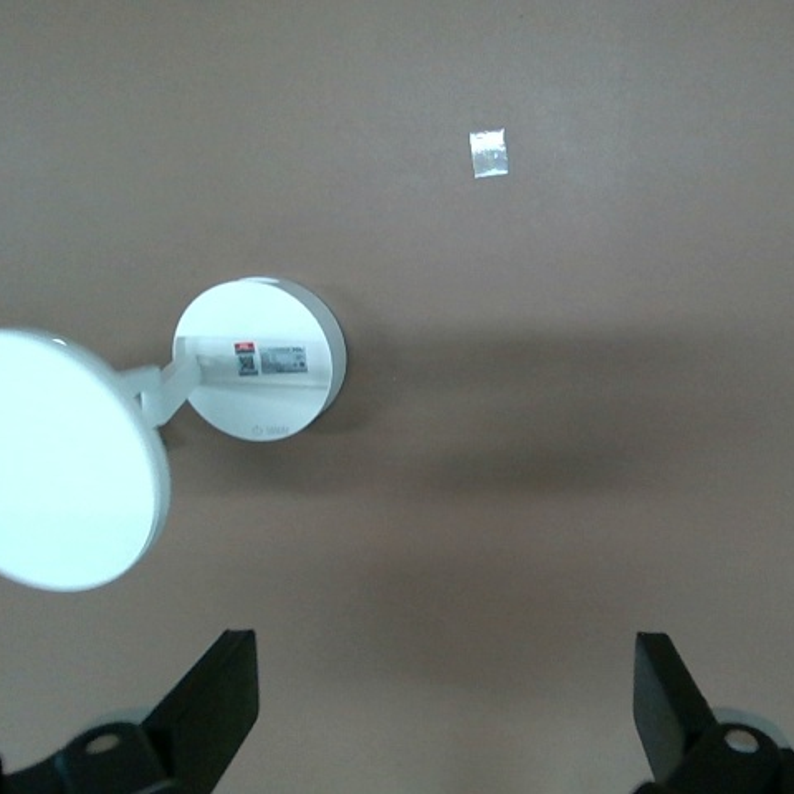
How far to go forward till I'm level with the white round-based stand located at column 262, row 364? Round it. 0.31m
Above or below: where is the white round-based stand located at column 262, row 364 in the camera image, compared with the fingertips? above
